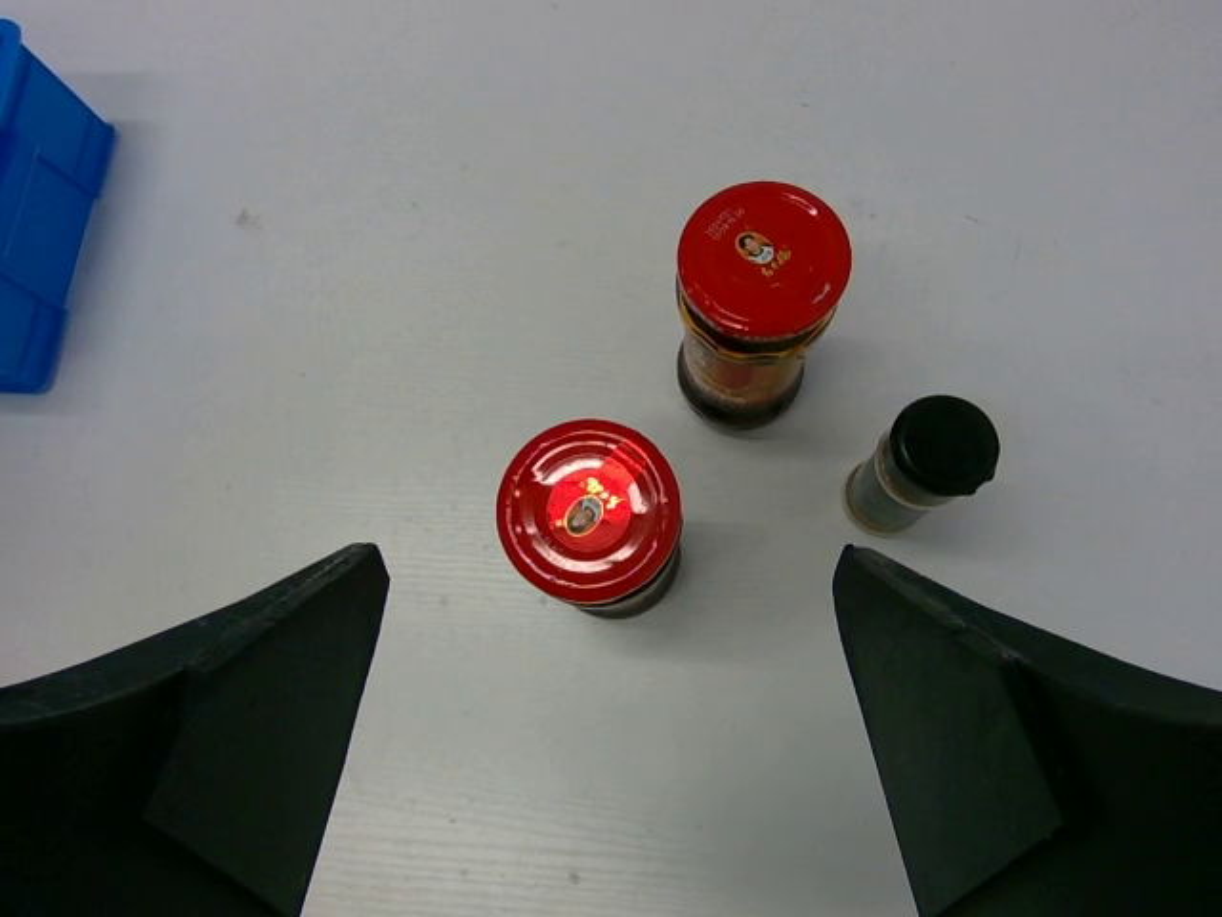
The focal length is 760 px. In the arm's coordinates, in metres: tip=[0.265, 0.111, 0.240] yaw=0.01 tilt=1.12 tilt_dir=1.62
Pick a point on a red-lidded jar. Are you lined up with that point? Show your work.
Red-lidded jar: at (589, 509)
Going straight down, the gripper lands at: (652, 622)
Gap right in the picture ≈ -0.017 m
Gap up in the picture ≈ 0.032 m
Picture right, in the arm's axes = (cos(yaw), sin(yaw)) = (cos(0.01), sin(0.01)) = (1.000, 0.010)
Picture up, in the arm's axes = (-sin(yaw), cos(yaw)) = (-0.010, 1.000)
Move = gap right × picture right + gap up × picture up = -0.017 × (1.000, 0.010) + 0.032 × (-0.010, 1.000) = (-0.017, 0.032) m
Goal = tip + move = (0.265, 0.111) + (-0.017, 0.032) = (0.248, 0.143) m
Length of the move = √((-0.017)² + 0.032²) = 0.036 m
Lined up (within 0.02 m)? 0.036 ≥ 0.02, so no
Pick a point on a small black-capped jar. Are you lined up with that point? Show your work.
Small black-capped jar: at (927, 461)
Going straight down, the gripper lands at: (652, 622)
Gap right in the picture ≈ 0.111 m
Gap up in the picture ≈ 0.054 m
Picture right, in the arm's axes = (cos(yaw), sin(yaw)) = (cos(0.01), sin(0.01)) = (1.000, 0.010)
Picture up, in the arm's axes = (-sin(yaw), cos(yaw)) = (-0.010, 1.000)
Move = gap right × picture right + gap up × picture up = 0.111 × (1.000, 0.010) + 0.054 × (-0.010, 1.000) = (0.110, 0.055) m
Goal = tip + move = (0.265, 0.111) + (0.110, 0.055) = (0.375, 0.166) m
Length of the move = √(0.110² + 0.055²) = 0.123 m
Lined up (within 0.02 m)? 0.123 ≥ 0.02, so no
